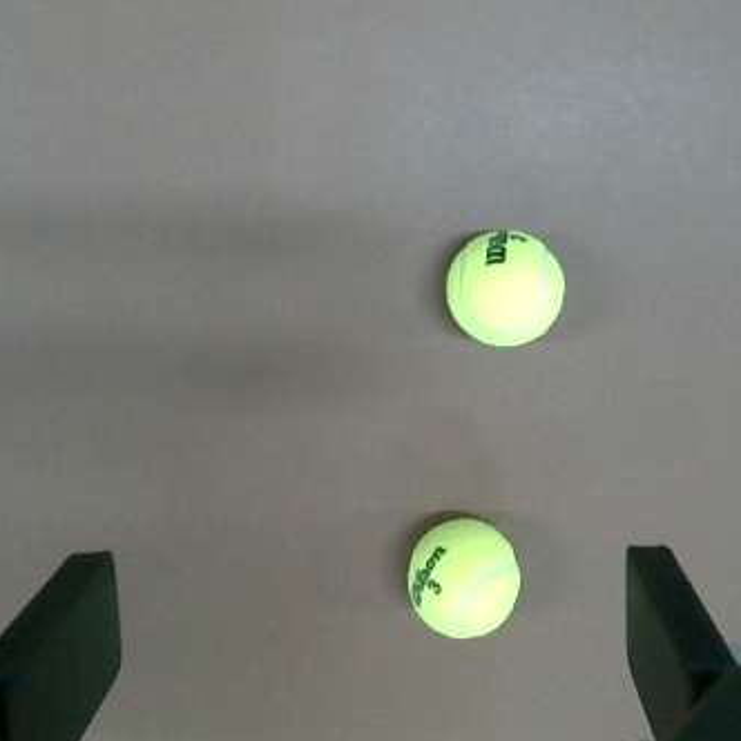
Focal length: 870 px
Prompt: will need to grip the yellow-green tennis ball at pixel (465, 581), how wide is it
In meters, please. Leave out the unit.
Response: 0.064

